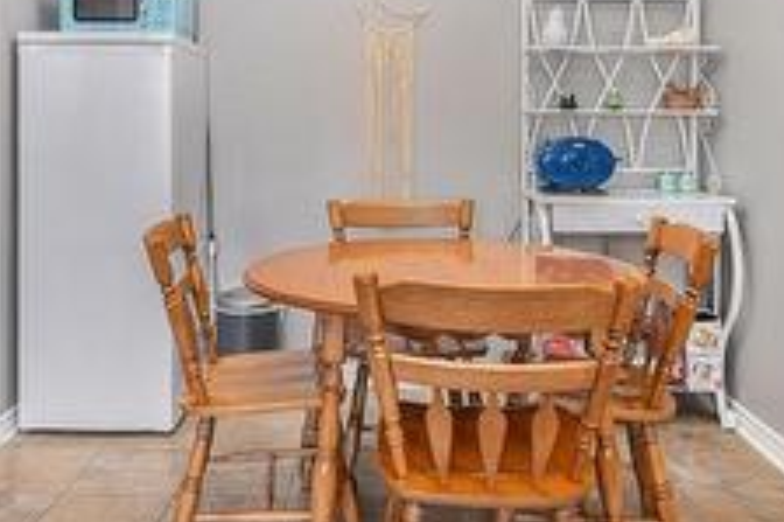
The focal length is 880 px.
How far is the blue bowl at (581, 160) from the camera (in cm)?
346.1
